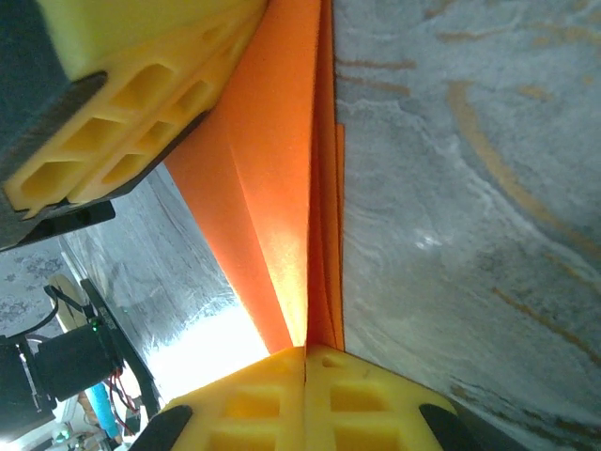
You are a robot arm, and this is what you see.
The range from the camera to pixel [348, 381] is 7.2 cm.
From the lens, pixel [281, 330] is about 10.2 cm away.
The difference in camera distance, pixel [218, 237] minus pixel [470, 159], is 6.4 cm.
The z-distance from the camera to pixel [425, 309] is 6.4 cm.
